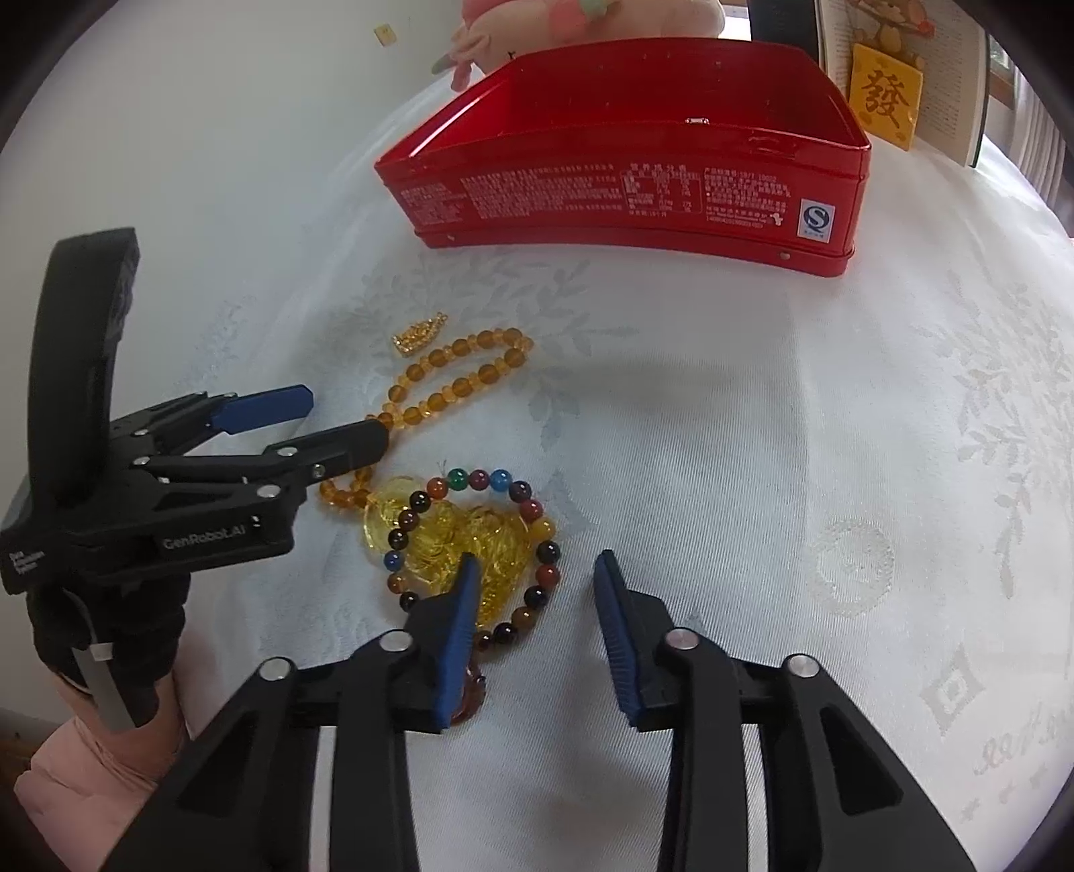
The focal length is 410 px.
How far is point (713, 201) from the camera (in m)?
0.135
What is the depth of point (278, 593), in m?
0.161
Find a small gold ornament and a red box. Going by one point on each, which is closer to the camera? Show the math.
Small gold ornament: at (419, 334), depth ≈ 19.2 cm
Red box: at (710, 146), depth ≈ 11.2 cm
Depths: 11.2 < 19.2
Closer to the camera: red box
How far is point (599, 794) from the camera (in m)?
0.094
